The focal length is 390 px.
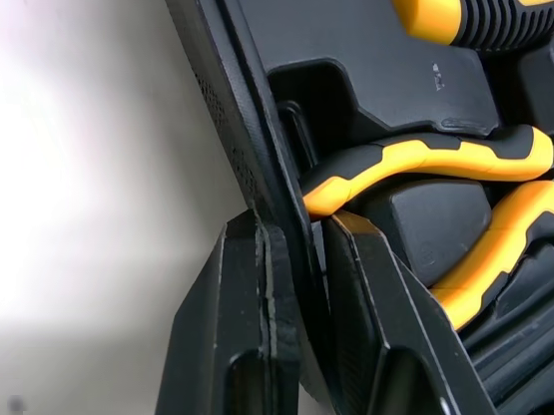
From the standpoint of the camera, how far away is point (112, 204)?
96mm

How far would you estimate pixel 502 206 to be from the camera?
0.386 feet

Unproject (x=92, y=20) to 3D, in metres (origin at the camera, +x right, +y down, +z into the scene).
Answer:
(-0.047, -0.047, 0.097)

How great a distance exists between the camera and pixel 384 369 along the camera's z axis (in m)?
0.06

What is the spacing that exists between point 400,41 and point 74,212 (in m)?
0.09

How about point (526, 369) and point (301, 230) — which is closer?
point (301, 230)

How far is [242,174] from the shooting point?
9.1cm

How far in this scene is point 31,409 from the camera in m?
0.09

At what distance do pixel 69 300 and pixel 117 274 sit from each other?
0.038 ft

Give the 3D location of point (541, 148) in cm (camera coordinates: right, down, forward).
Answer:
(8.2, -1.8, 11.8)

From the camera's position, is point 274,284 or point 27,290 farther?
point 27,290

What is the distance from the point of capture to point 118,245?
9.5 centimetres

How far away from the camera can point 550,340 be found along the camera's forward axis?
12.0 centimetres

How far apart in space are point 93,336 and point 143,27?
0.08 meters

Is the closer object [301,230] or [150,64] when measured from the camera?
[301,230]

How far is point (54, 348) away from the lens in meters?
0.09

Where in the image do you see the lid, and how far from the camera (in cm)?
[221,84], 7.8 cm

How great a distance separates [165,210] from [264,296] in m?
0.05
